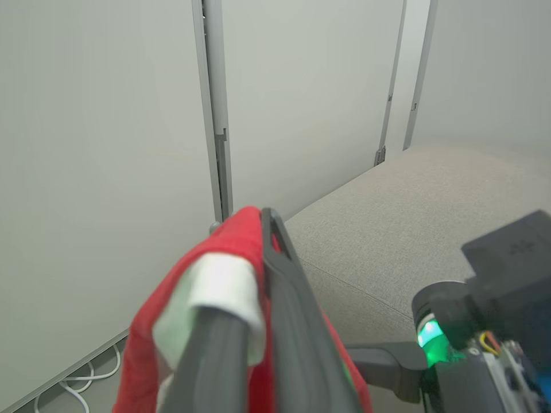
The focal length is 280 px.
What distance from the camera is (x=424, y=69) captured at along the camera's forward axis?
1.27 metres

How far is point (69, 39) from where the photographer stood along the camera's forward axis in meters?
0.42

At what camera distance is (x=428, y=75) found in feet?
4.15

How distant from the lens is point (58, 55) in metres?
0.41

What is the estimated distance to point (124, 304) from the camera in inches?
25.99

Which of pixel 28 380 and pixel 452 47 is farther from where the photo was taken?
pixel 452 47

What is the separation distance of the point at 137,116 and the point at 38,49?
0.606 ft

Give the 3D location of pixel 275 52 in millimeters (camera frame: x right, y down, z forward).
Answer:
(0, -429, 760)

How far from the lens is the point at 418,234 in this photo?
1.719 feet

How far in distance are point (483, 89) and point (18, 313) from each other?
1.64 metres

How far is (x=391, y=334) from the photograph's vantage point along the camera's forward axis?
0.41 metres

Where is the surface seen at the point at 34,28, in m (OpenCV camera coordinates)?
(-0.362, -0.267, 0.380)

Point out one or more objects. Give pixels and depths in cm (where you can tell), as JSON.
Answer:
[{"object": "red garment", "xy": [145, 344]}, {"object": "wall panels", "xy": [42, 172], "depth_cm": 45.1}]

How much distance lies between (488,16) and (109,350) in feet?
5.59

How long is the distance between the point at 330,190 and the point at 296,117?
478mm

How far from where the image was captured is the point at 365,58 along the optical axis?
3.719 ft

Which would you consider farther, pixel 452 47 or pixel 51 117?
pixel 452 47

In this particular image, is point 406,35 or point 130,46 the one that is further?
point 406,35
